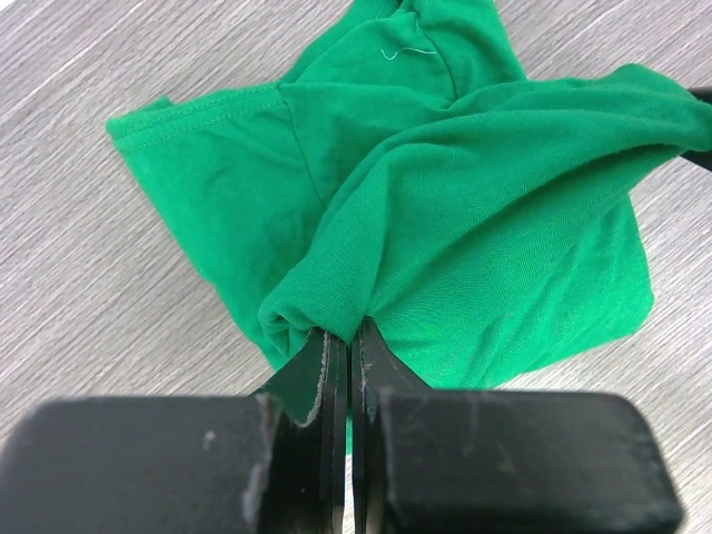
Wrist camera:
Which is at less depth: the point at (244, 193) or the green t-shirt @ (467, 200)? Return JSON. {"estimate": "green t-shirt @ (467, 200)"}
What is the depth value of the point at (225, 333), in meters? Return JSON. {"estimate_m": 0.239}
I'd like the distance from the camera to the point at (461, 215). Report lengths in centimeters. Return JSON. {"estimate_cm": 13.8}
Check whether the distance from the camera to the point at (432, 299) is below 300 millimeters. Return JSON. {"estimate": true}
